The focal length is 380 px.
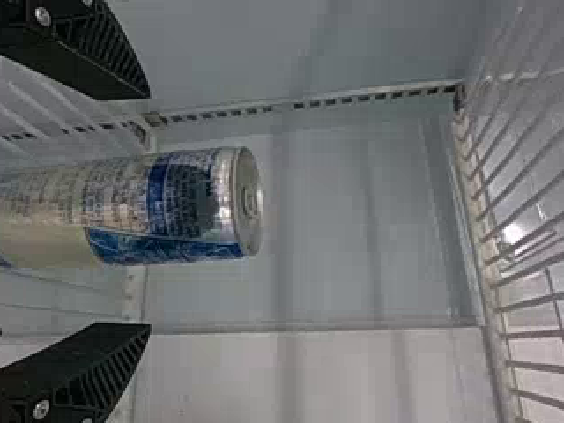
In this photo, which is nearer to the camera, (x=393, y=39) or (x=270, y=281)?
(x=393, y=39)

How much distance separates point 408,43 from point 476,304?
0.198 m

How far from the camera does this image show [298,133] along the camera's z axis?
36.4 cm

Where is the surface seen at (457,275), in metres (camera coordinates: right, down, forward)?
(0.139, 0.051, 0.299)

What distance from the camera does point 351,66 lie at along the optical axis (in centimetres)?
29.2

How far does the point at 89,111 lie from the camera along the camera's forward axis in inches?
11.03

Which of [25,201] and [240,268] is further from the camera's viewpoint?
[240,268]

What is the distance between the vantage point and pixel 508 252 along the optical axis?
0.788 feet

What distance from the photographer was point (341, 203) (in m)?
0.336

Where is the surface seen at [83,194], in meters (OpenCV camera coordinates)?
(-0.086, -0.007, 0.167)

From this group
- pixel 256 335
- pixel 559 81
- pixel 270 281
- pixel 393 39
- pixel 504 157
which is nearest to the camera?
pixel 559 81

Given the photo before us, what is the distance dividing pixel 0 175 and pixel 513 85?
10.94 inches

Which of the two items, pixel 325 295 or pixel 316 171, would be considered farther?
pixel 316 171

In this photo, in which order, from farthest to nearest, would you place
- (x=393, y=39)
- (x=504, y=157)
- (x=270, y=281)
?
(x=270, y=281)
(x=393, y=39)
(x=504, y=157)

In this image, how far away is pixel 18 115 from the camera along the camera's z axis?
0.219 meters

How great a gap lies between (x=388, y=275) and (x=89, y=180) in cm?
23.1

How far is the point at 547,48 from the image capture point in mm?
181

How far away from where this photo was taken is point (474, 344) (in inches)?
10.53

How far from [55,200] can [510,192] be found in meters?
0.247

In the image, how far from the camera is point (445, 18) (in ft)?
0.817

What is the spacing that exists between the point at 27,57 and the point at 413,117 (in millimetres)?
300

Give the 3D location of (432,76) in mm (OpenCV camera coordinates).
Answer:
(120, -108, 301)

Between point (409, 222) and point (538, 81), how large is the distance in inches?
6.00
